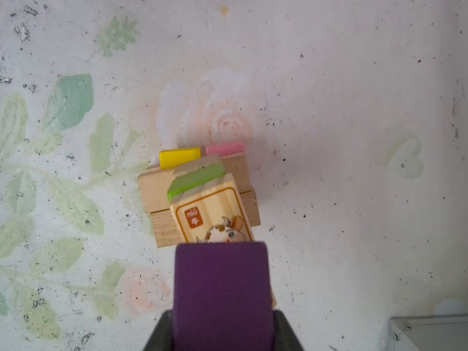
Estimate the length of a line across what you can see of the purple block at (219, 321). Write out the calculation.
Actual size ≈ 2.9 cm
Edges: (173, 321), (273, 321)
Apparent size = 273 - 173 = 100 px
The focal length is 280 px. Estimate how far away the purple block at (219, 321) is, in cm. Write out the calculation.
Depth = focal length × actual size / apparent size = 280 × 2.9 / 100 = 8.1 cm
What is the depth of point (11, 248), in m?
0.233
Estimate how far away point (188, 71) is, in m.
0.218
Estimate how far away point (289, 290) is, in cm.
25.7
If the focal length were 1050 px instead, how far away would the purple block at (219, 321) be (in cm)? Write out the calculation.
Depth = focal length × actual size / apparent size = 1050 × 2.9 / 100 = 30.4 cm
